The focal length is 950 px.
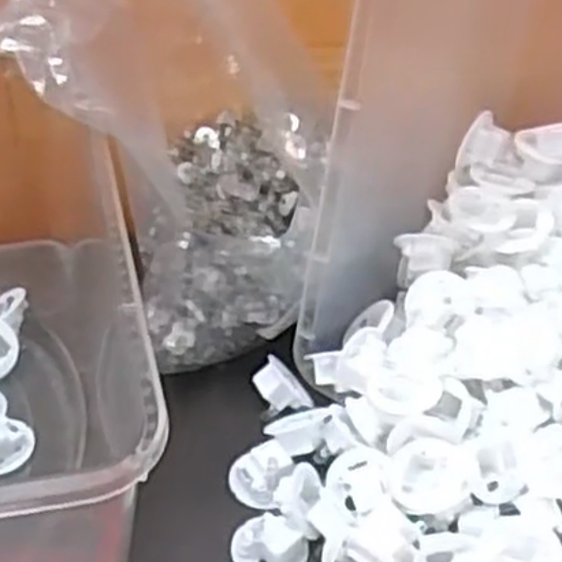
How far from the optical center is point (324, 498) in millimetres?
412

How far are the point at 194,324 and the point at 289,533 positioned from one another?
122 millimetres

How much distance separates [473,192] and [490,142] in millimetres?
30

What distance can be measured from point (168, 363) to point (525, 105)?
0.750 feet

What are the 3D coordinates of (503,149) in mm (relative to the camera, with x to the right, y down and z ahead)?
(114, -67, 502)

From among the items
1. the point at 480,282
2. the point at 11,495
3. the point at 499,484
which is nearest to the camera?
the point at 11,495

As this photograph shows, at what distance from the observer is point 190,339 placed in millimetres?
477

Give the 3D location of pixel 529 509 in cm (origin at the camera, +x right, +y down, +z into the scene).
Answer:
(10.6, 9.7, 40.8)

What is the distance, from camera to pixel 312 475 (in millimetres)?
421

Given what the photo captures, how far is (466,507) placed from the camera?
0.411 meters

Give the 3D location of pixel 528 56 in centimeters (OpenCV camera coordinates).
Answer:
(12.4, -11.3, 49.4)

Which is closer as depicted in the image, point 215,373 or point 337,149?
point 337,149

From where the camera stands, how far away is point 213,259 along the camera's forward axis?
1.574 feet

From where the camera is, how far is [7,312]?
493mm

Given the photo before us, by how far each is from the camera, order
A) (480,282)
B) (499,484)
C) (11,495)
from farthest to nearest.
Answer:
1. (480,282)
2. (499,484)
3. (11,495)

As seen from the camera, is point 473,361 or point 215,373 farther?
point 215,373

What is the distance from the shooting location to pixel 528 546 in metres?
0.384

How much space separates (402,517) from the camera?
0.404 metres

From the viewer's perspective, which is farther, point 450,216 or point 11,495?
point 450,216

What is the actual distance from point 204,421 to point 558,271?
0.192 metres

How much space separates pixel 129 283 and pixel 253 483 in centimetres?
14.2

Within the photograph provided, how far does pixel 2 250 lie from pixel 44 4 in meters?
0.168

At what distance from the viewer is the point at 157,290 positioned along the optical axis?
483mm
